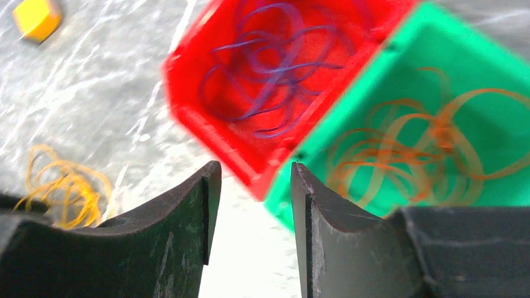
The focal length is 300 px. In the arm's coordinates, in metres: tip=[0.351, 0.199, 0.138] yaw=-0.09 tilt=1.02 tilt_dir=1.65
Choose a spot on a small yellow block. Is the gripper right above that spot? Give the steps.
Small yellow block: pixel (36, 13)
Where the gripper would land: (278, 169)
Offset right in the picture ≈ -0.307 m
Offset up in the picture ≈ 0.183 m
Picture right, in the arm's axes = (cos(yaw), sin(yaw)) = (cos(-0.09), sin(-0.09)) = (0.996, -0.090)
Picture up, in the arm's axes = (-sin(yaw), cos(yaw)) = (0.090, 0.996)
Move = offset right · picture right + offset up · picture up = -0.307 · (0.996, -0.090) + 0.183 · (0.090, 0.996) = (-0.289, 0.210) m
New position = tip + move = (0.351, 0.199) + (-0.289, 0.210) = (0.062, 0.409) m
Distance to move = √((-0.289)² + 0.210²) = 0.357 m
Lined up (within 0.02 m)? 0.357 ≥ 0.02, so no
